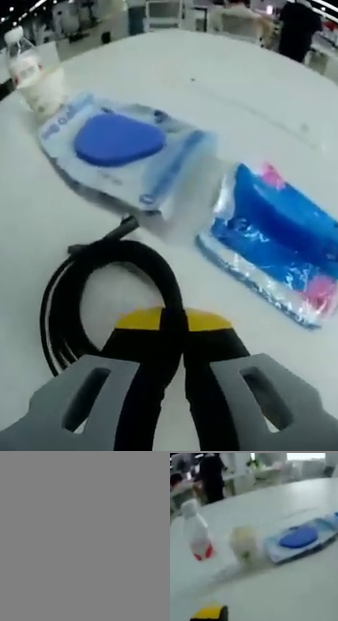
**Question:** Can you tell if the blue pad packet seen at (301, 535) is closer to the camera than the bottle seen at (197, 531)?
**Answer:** No

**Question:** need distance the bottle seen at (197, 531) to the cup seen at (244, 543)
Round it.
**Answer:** 0.10 metres

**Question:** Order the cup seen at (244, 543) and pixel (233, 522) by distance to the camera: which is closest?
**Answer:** The cup seen at (244, 543)

